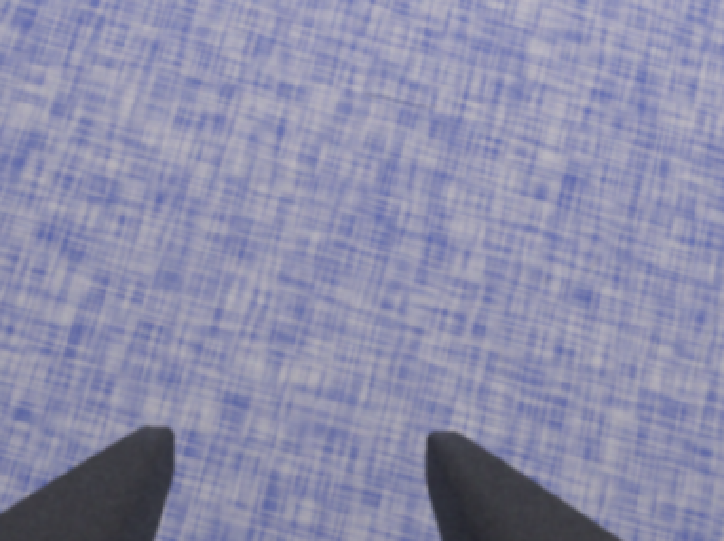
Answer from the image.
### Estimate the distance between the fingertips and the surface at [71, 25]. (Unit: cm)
about 12.2 cm

